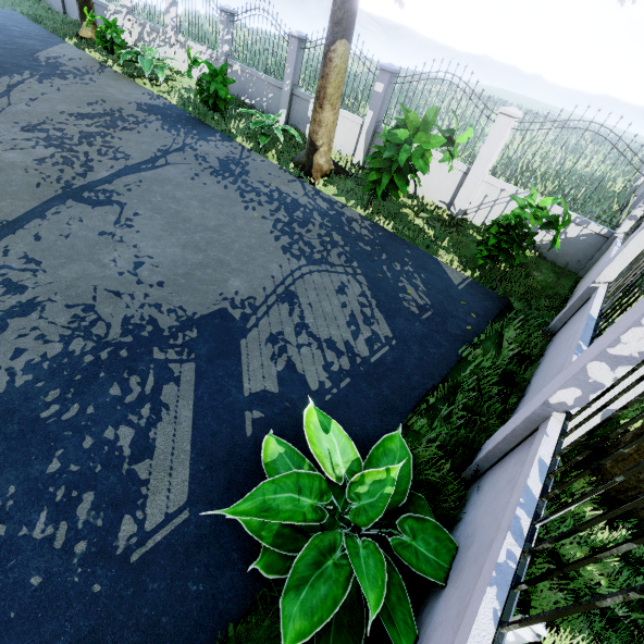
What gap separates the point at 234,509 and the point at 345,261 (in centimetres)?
475

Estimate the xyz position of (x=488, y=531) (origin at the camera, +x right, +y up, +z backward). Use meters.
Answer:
(1.10, -1.38, -2.31)

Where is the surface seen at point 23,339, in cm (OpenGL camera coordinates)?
(-306, -18, -350)

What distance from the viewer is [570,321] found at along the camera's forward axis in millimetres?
5215

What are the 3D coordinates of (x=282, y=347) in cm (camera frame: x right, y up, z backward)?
(-50, -32, -432)

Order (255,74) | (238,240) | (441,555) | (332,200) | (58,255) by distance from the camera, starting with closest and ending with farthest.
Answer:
(441,555), (58,255), (238,240), (332,200), (255,74)

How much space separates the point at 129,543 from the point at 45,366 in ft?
6.42

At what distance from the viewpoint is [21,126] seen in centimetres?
708

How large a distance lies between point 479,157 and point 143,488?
9.18 m

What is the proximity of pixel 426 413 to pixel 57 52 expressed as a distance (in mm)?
16827

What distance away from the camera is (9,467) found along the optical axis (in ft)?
8.73

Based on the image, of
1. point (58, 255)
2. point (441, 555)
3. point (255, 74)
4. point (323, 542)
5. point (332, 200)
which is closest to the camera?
point (323, 542)

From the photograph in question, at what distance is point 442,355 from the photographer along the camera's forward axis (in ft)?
16.3

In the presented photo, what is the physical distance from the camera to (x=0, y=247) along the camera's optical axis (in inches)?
172

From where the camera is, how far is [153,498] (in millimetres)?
2753

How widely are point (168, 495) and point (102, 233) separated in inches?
162

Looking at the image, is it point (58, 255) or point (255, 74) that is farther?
point (255, 74)

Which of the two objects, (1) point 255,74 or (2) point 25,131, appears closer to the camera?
(2) point 25,131

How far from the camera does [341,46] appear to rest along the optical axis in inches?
291

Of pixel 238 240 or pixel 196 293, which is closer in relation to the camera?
pixel 196 293

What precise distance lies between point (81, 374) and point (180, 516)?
1743mm

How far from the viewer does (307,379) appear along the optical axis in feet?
13.3

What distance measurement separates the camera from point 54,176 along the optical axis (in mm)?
5961
